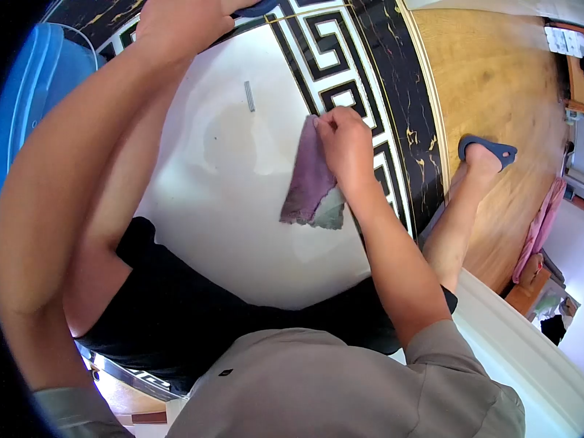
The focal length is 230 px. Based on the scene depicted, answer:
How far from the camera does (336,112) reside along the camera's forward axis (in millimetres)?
289

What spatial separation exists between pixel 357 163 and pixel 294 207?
141 millimetres

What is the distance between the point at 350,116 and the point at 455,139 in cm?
38.9

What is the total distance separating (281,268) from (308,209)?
131 mm

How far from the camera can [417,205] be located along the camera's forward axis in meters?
0.49

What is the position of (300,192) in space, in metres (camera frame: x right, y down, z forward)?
(0.014, -0.045, 0.376)

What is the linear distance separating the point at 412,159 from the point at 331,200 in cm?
21.2

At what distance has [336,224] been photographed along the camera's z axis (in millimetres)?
430

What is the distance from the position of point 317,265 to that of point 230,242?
186mm

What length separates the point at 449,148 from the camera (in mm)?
455

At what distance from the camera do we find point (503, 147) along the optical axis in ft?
1.34

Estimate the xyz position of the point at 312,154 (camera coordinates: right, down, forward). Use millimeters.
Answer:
(31, -104, 355)

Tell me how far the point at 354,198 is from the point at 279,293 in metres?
0.26

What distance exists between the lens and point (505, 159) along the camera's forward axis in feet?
1.34

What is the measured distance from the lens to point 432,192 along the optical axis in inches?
19.13

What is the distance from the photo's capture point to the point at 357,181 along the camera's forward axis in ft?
0.93

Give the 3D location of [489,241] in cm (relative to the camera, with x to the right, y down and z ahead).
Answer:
(99.3, 13.0, 80.4)

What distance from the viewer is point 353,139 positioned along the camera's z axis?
273mm
